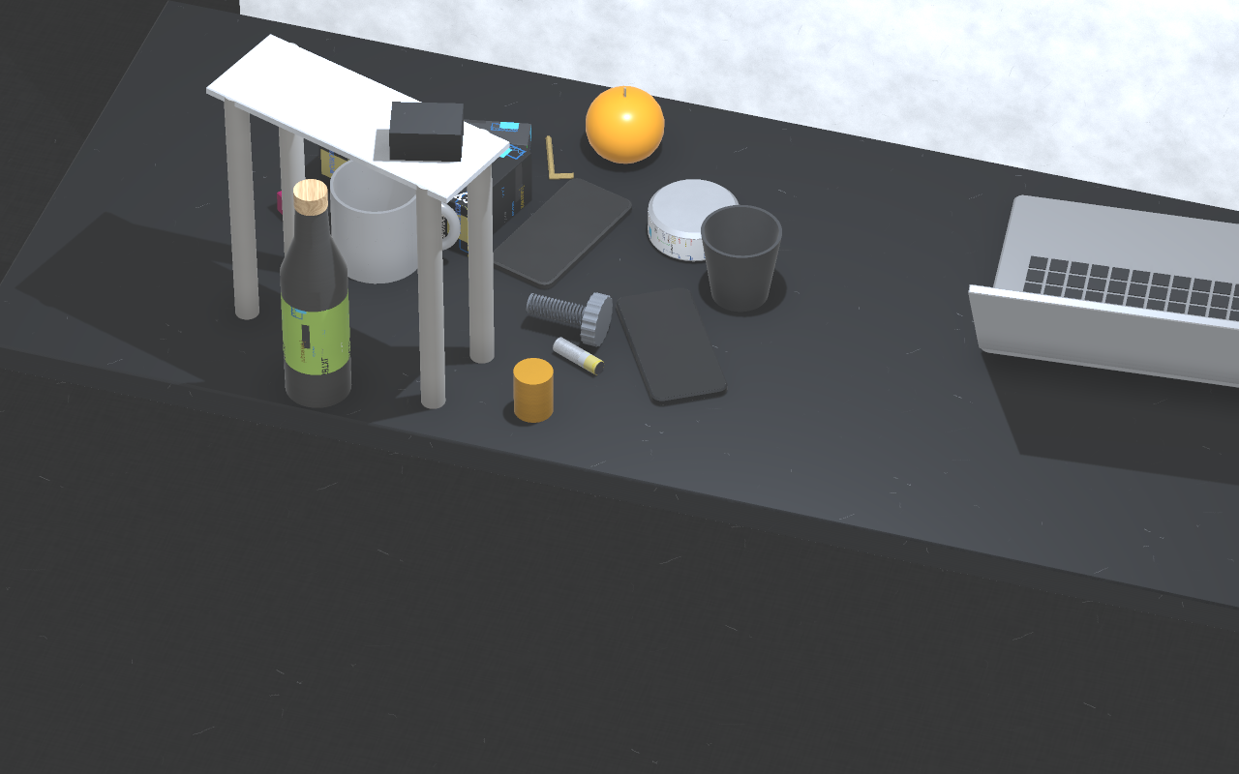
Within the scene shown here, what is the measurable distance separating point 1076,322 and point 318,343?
67.3 cm

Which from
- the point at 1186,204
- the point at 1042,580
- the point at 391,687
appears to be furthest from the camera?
the point at 391,687

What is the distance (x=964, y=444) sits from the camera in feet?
16.515

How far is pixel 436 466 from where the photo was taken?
591.0 centimetres

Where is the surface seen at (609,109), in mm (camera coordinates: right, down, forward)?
(-10, -260, 5281)

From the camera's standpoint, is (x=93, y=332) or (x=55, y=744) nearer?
(x=93, y=332)

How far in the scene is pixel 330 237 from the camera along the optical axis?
496.9 cm

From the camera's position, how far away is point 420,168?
4912 mm

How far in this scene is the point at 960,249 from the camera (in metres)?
5.233

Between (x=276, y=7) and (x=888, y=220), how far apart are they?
816 millimetres

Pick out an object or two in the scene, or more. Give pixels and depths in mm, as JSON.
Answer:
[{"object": "bolt", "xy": [577, 314], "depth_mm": 5117}, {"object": "hex key", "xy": [551, 163], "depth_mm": 5314}]

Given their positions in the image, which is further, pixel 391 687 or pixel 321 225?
pixel 391 687

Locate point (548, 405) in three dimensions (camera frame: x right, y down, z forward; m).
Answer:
(-0.064, 0.017, 5.047)

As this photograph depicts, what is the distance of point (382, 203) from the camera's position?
5.234 metres

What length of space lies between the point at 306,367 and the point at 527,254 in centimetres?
28.3

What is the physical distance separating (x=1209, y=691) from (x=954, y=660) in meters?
0.258

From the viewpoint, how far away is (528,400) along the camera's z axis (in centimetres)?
503.5

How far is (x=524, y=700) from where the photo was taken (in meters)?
5.654
